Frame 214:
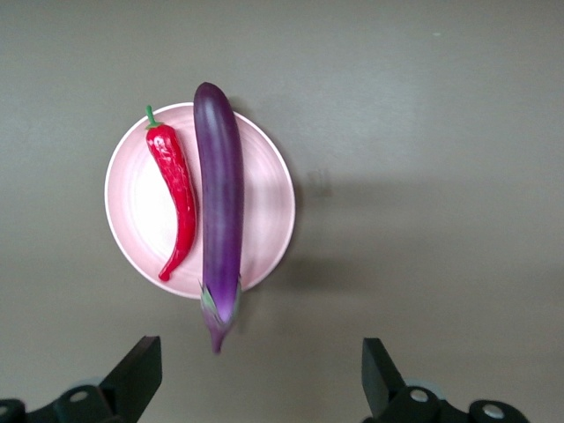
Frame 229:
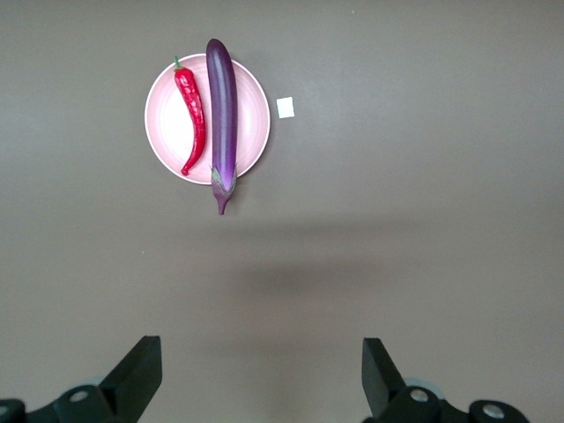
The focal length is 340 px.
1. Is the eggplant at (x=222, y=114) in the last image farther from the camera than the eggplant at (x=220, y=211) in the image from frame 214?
Yes
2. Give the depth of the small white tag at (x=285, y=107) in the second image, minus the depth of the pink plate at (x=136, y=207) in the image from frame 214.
18.1 cm
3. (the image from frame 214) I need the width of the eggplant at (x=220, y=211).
3.6 cm
